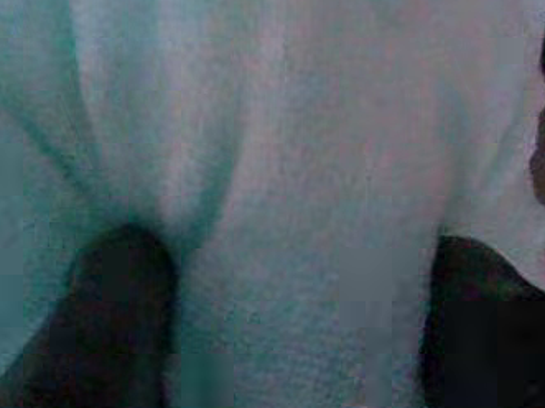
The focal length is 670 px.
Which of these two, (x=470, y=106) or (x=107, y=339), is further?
(x=470, y=106)

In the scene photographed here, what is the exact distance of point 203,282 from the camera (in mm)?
84

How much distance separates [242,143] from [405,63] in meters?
0.02

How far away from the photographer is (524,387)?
0.07m

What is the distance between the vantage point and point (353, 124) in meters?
0.08

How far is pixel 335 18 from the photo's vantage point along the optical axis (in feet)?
0.26

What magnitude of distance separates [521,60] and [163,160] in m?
0.06

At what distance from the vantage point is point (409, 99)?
0.277ft

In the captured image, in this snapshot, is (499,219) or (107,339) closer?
(107,339)

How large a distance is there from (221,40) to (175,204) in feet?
0.07

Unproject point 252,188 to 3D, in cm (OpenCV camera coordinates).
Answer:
(-0.2, -0.2, 7.9)

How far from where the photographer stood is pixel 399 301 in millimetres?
84

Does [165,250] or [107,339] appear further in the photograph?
[165,250]

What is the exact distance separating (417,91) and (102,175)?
42 mm

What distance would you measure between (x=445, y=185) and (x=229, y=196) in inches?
1.14

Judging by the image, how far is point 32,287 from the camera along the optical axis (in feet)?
0.30

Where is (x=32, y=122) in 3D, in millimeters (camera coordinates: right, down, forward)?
(-32, -11, 88)

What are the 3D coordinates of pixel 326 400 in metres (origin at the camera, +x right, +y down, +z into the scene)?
(0.007, 0.025, 0.083)

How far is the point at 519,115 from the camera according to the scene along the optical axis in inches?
4.00

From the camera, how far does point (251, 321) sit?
0.267 feet

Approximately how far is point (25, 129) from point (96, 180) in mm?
12
